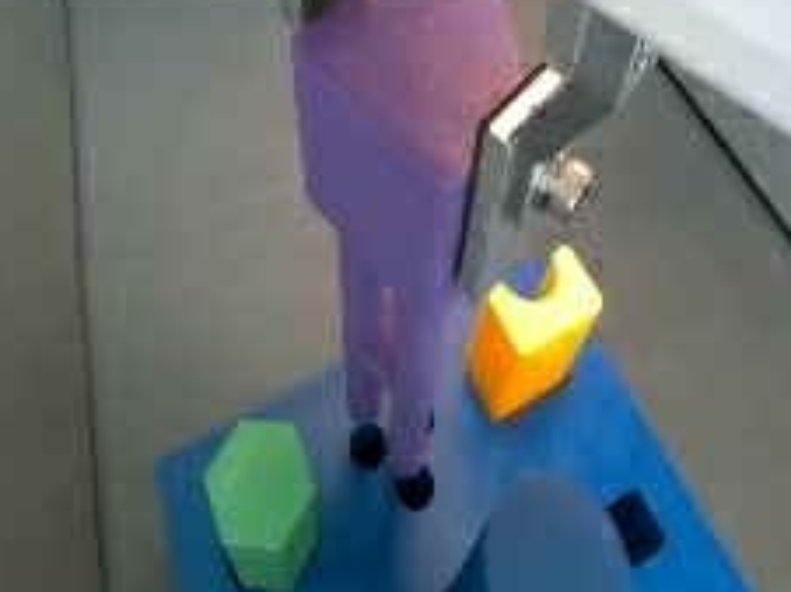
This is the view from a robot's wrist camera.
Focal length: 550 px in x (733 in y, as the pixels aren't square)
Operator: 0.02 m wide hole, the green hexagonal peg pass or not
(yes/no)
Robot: no
